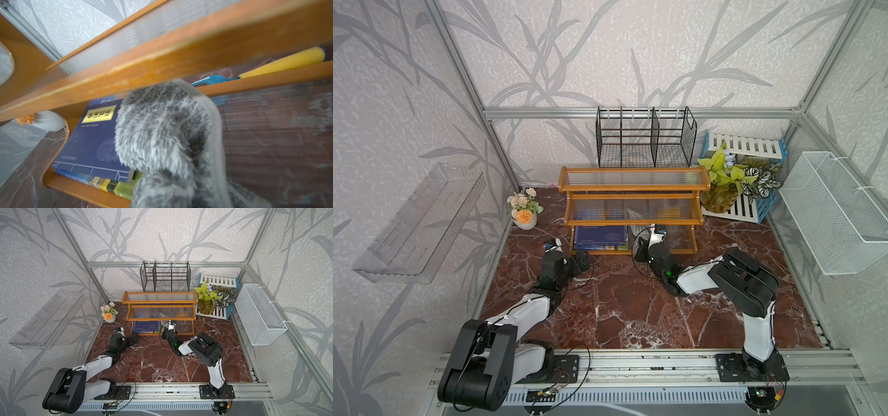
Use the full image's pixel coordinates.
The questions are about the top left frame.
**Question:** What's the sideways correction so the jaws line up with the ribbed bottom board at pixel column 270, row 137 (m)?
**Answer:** 0.128 to the right

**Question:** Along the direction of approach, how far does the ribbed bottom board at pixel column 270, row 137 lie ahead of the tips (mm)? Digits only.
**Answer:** 48

